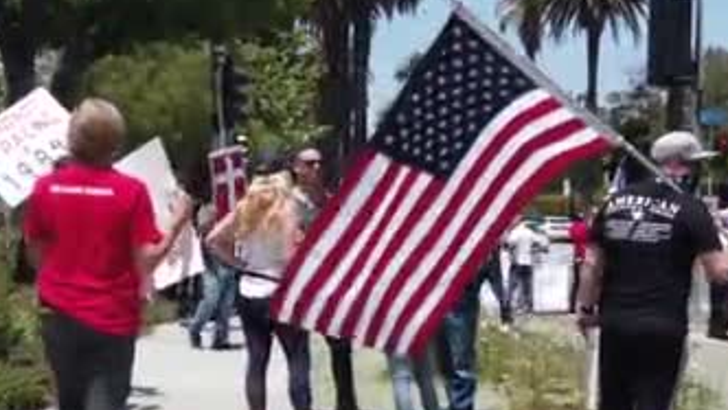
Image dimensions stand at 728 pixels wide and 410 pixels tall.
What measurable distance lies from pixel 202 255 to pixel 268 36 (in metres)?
22.1

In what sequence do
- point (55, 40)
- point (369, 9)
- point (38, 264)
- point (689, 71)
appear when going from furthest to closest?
point (369, 9) → point (55, 40) → point (689, 71) → point (38, 264)

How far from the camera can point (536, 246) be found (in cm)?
2167

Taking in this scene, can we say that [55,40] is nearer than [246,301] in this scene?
No

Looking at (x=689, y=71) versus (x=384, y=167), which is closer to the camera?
(x=384, y=167)

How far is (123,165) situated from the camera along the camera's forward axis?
1010 centimetres

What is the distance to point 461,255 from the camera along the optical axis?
7.04 m

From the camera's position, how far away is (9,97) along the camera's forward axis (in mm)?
27732

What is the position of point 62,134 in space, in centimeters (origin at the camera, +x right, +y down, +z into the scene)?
(-182, -42, 1009)

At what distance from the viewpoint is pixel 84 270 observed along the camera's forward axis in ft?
20.9

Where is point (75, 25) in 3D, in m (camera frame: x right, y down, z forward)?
(-4.92, -3.07, 28.52)

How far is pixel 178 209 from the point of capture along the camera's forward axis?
790cm

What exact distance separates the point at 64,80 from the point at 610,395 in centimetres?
2232

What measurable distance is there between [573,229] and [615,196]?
1065 centimetres

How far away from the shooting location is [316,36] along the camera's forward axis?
55369 mm

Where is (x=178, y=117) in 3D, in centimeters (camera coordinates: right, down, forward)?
(-675, -319, 6065)

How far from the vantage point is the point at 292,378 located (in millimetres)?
9264

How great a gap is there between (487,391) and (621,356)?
16.7ft

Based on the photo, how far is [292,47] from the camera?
5565 cm

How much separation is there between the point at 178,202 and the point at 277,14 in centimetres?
2201

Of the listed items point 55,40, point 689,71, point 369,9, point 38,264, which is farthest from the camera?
point 369,9

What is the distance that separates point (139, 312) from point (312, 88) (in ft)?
167

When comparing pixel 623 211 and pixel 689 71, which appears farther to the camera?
pixel 689 71
